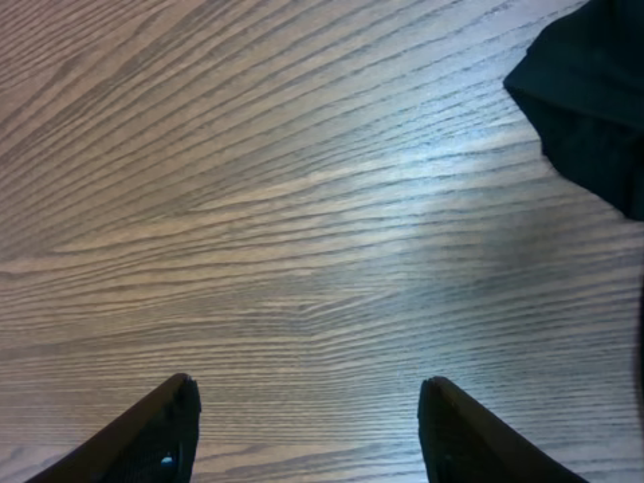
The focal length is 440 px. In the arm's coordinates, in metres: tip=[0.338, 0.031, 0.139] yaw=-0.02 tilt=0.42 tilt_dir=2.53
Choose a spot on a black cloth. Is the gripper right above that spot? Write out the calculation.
Black cloth: pixel (623, 85)
Where the gripper would land: (406, 254)
Error right in the image ≈ 0.083 m
Error up in the image ≈ 0.080 m
Image right, in the arm's axes = (cos(yaw), sin(yaw)) = (cos(-0.02), sin(-0.02)) = (1.000, -0.020)
Image up, in the arm's axes = (-sin(yaw), cos(yaw)) = (0.020, 1.000)
Move = error right × image right + error up × image up = 0.083 × (1.000, -0.020) + 0.080 × (0.020, 1.000) = (0.085, 0.078) m
New position = tip + move = (0.338, 0.031) + (0.085, 0.078) = (0.423, 0.109) m
Length of the move = √(0.085² + 0.078²) = 0.115 m
Lined up (within 0.02 m)? 0.115 ≥ 0.02, so no
